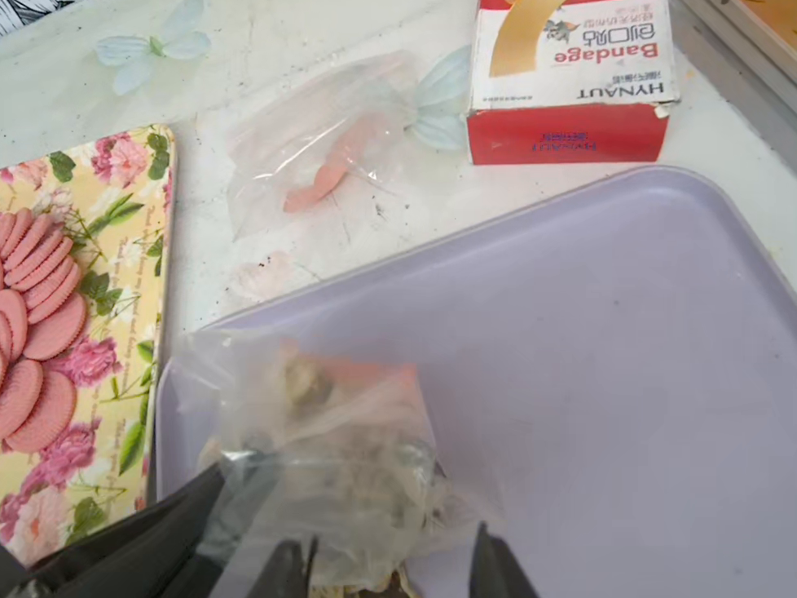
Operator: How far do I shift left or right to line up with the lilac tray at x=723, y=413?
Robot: right by 14.3 cm
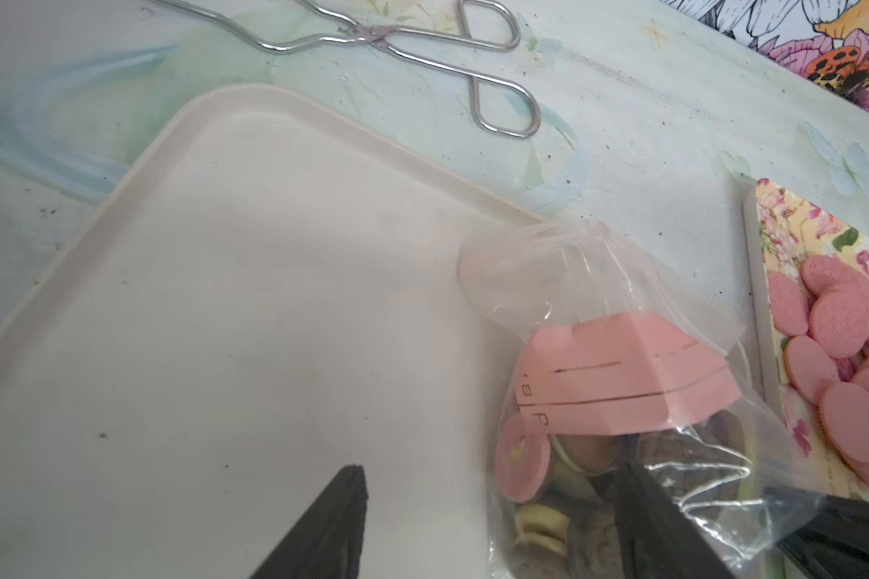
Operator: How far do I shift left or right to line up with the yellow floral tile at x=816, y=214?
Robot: right by 26.5 cm
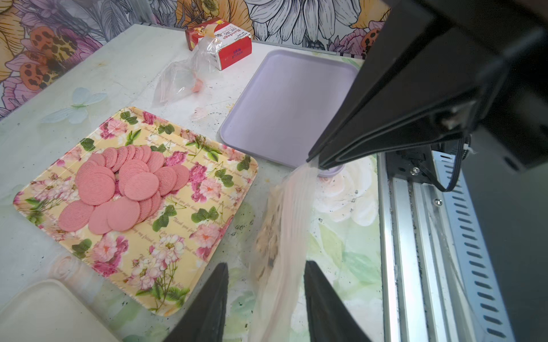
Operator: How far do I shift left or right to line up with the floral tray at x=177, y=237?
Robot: left by 12.1 cm
